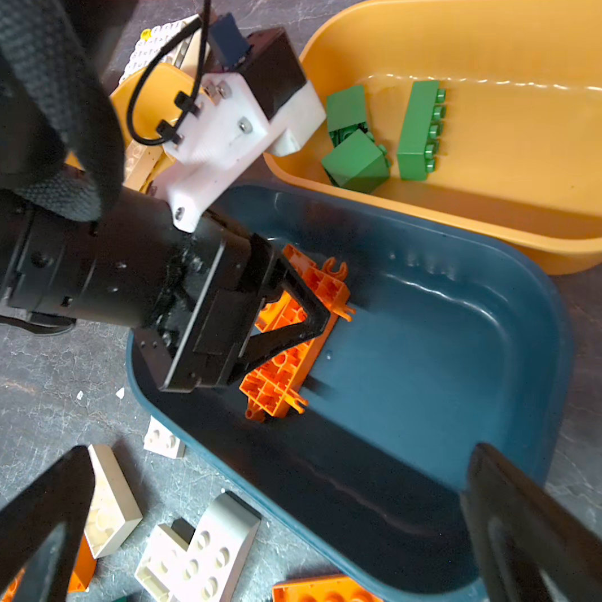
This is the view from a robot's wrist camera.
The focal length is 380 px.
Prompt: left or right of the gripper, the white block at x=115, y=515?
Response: Pretty sure it's left.

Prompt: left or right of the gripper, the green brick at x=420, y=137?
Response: Pretty sure it's right.

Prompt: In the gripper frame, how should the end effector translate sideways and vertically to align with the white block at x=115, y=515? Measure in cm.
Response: The gripper should go 11.4 cm left and 19.0 cm down.

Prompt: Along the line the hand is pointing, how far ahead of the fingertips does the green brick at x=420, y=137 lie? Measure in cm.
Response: Close to 21.7 cm.

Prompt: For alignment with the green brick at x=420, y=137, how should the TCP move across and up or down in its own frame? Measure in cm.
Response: The alignment correction needed for the green brick at x=420, y=137 in the end effector's frame is 10.4 cm right and 3.8 cm up.

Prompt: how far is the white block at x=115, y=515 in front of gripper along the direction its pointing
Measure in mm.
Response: 103 mm forward.

